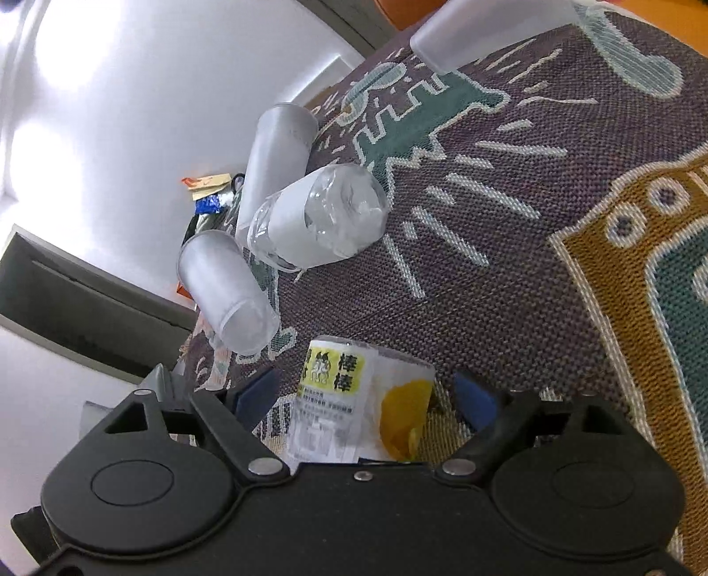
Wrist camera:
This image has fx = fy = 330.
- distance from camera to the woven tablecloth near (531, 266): 14.6 centimetres
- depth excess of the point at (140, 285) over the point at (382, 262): 213.1 centimetres
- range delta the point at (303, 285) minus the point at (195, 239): -5.6 centimetres
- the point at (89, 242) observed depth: 197.1 centimetres
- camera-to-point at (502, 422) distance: 7.4 centimetres
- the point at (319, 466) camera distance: 5.9 centimetres
